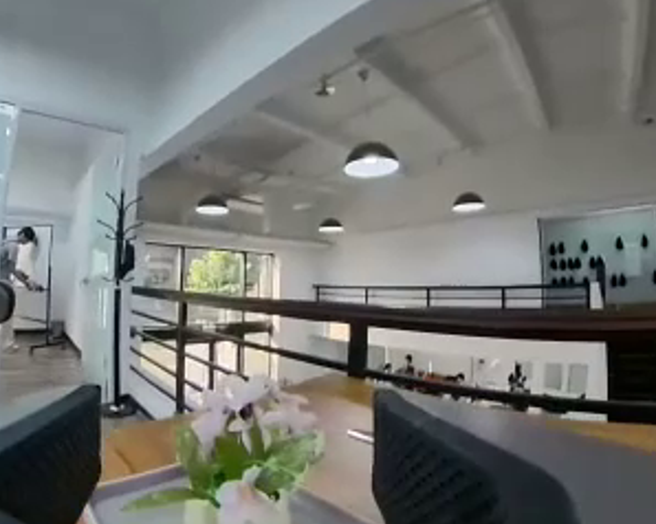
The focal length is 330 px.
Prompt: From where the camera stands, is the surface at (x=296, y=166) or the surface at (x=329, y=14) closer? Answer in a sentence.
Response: In the depth comparison of the surface at (x=296, y=166) and the surface at (x=329, y=14), the closer one is the surface at (x=329, y=14).

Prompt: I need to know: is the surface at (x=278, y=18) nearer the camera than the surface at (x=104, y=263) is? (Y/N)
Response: Y

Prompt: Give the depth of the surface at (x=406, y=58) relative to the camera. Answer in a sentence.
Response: The range from the camera to the surface at (x=406, y=58) is 3.7 metres.

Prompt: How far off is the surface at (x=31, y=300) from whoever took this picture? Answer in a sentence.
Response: In this image, the depth of the surface at (x=31, y=300) is roughly 3.2 metres.

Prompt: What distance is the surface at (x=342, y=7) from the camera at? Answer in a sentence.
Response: The range from the camera to the surface at (x=342, y=7) is 1.2 metres.

